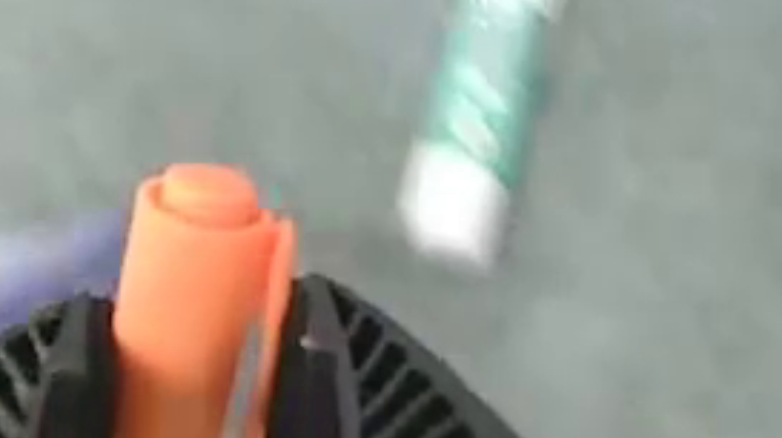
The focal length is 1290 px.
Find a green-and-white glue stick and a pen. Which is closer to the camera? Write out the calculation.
Green-and-white glue stick: at (465, 167), depth: about 34.9 cm
Pen: at (210, 253), depth: about 12.2 cm
Compare the depths: 12.2 < 34.9
Closer: pen
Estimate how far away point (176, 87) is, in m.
0.391
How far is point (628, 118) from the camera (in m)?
0.345
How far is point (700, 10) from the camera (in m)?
0.353
